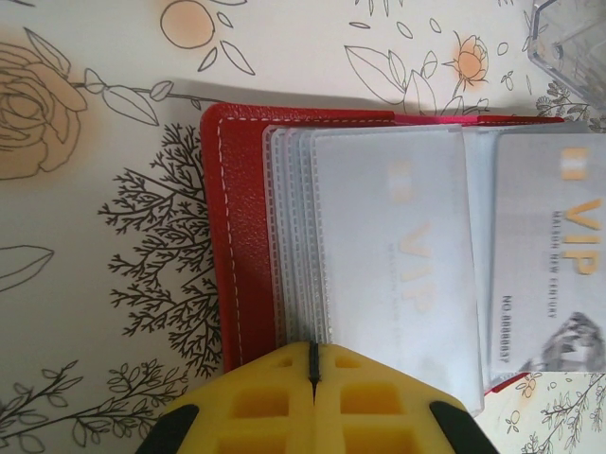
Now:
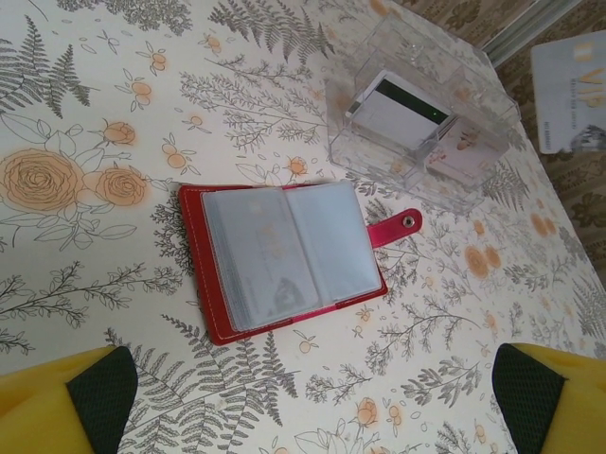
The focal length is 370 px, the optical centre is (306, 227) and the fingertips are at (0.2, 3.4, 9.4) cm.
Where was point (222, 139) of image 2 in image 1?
out of view
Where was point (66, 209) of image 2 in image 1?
out of view
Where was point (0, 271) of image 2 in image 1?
out of view
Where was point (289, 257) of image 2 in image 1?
[446, 308]
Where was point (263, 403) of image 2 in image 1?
out of view
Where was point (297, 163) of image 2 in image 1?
[472, 52]
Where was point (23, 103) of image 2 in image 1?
out of view
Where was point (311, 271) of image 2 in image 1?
[479, 345]
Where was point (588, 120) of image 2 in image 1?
out of view
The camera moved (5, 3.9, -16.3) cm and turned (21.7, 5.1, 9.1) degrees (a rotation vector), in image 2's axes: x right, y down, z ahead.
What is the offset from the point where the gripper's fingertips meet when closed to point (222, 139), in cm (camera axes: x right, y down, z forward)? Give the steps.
Match in image 1: out of view, so can't triangulate
Depth by eye ≈ 28.6 cm
Right of the camera = (x - centre x) · depth / focal length = (222 - 306) · 28.6 / 370 = -6.5 cm
Down from the camera = (y - centre y) · depth / focal length = (139 - 227) · 28.6 / 370 = -6.8 cm
From the fingertips = (right, down, depth) - fingertips = (-6.5, -6.8, 28.6) - (0.2, 3.4, 9.4) = (-6.7, -10.2, 19.2) cm
Is that point where the fingertips would close? no
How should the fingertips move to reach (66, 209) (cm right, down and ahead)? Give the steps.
Match in image 1: out of view, so can't triangulate
Depth by eye ≈ 20.5 cm
Right of the camera = (x - centre x) · depth / focal length = (66 - 306) · 20.5 / 370 = -13.3 cm
Down from the camera = (y - centre y) · depth / focal length = (209 - 227) · 20.5 / 370 = -1.0 cm
From the fingertips = (right, down, depth) - fingertips = (-13.3, -1.0, 20.5) - (0.2, 3.4, 9.4) = (-13.5, -4.4, 11.1) cm
Is that point where the fingertips would close? no
